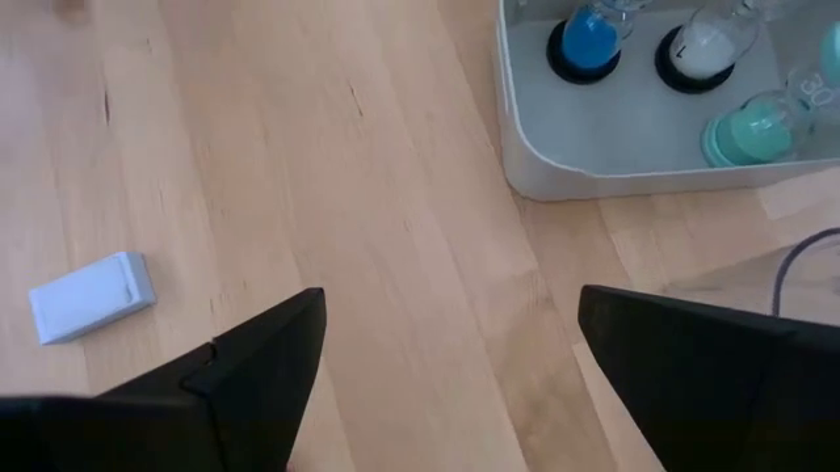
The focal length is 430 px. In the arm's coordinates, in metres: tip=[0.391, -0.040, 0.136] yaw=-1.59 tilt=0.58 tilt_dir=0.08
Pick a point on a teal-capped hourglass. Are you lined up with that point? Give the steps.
Teal-capped hourglass: at (759, 135)
Spot straight below the gripper: (453, 320)
Offset right in the image ≈ 0.169 m
Offset up in the image ≈ 0.098 m
Image right, in the arm's axes = (cos(yaw), sin(yaw)) = (cos(-1.59), sin(-1.59)) = (-0.019, -1.000)
Image up, in the arm's axes = (-sin(yaw), cos(yaw)) = (1.000, -0.019)
Move = offset right × image right + offset up × image up = 0.169 × (-0.019, -1.000) + 0.098 × (1.000, -0.019) = (0.095, -0.171) m
New position = tip + move = (0.391, -0.040) + (0.095, -0.171) = (0.486, -0.211) m
Distance to move = √(0.095² + (-0.171)²) = 0.196 m
Lined up (within 0.02 m)? 0.196 ≥ 0.02, so no
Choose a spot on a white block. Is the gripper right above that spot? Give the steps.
White block: at (100, 293)
Spot straight below the gripper: (453, 320)
Offset right in the image ≈ -0.208 m
Offset up in the image ≈ 0.015 m
Image right, in the arm's axes = (cos(yaw), sin(yaw)) = (cos(-1.59), sin(-1.59)) = (-0.019, -1.000)
Image up, in the arm's axes = (-sin(yaw), cos(yaw)) = (1.000, -0.019)
Move = offset right × image right + offset up × image up = -0.208 × (-0.019, -1.000) + 0.015 × (1.000, -0.019) = (0.019, 0.208) m
New position = tip + move = (0.391, -0.040) + (0.019, 0.208) = (0.410, 0.168) m
Distance to move = √(0.019² + 0.208²) = 0.209 m
Lined up (within 0.02 m)? 0.209 ≥ 0.02, so no
